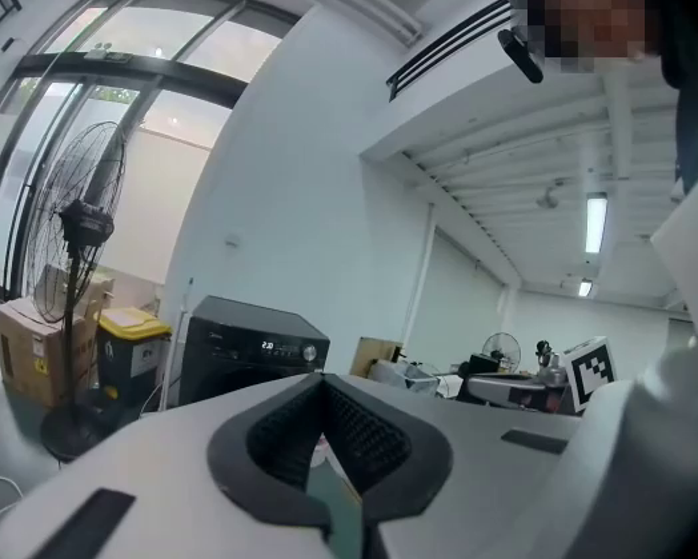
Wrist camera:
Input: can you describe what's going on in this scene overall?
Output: it's a wide-angle view of a white-walled room with tall windows on the left and part of a person at the top right. a big black fan and cardboard boxes stand by the windows, next to a dark front-panel appliance with a lit display and a knob. further back there's some clutter and a white box-like thing with a black and white square marker on it.
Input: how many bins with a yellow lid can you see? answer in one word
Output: one
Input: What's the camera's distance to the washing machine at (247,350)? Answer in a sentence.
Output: Measured from the camera, the washing machine at (247,350) is 0.69 metres away.
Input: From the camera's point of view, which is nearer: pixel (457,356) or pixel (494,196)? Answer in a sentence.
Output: Between pixel (457,356) and pixel (494,196), the one closer to the camera is pixel (494,196).
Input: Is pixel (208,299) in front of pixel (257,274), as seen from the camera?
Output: yes
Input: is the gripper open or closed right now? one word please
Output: closed
